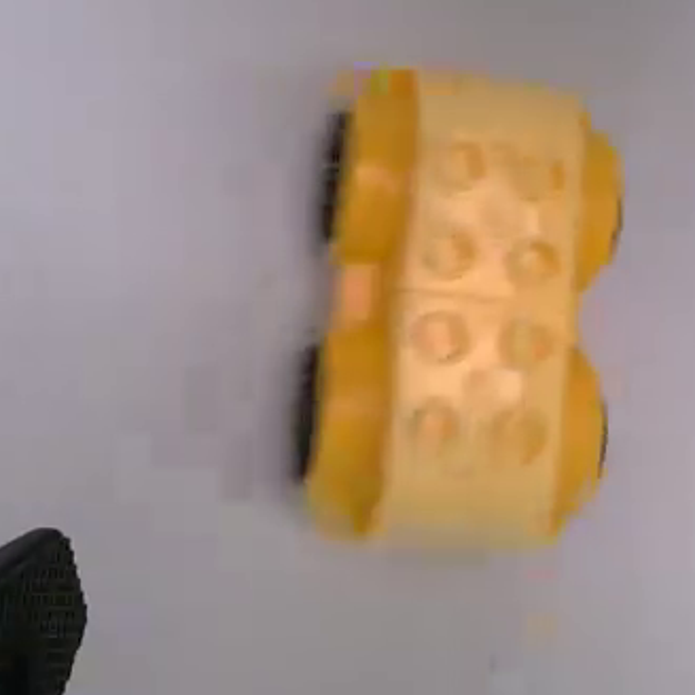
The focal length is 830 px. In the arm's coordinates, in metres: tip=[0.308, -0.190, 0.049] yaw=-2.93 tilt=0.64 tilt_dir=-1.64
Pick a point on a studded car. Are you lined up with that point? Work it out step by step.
Studded car: at (477, 308)
Spot straight below the gripper: (421, 516)
Gap right in the picture ≈ 0.009 m
Gap up in the picture ≈ 0.036 m
Picture right, in the arm's axes = (cos(yaw), sin(yaw)) = (cos(-2.93), sin(-2.93)) = (-0.978, -0.210)
Picture up, in the arm's axes = (-sin(yaw), cos(yaw)) = (0.210, -0.978)
Move = gap right * picture right + gap up * picture up = 0.009 * (-0.978, -0.210) + 0.036 * (0.210, -0.978) = (-0.001, -0.037) m
Goal = tip + move = (0.308, -0.190) + (-0.001, -0.037) = (0.307, -0.227) m
Distance to move = sqrt((-0.001)^2 + (-0.037)^2) = 0.037 m
Lined up (within 0.02 m)? 0.037 >= 0.02, so no
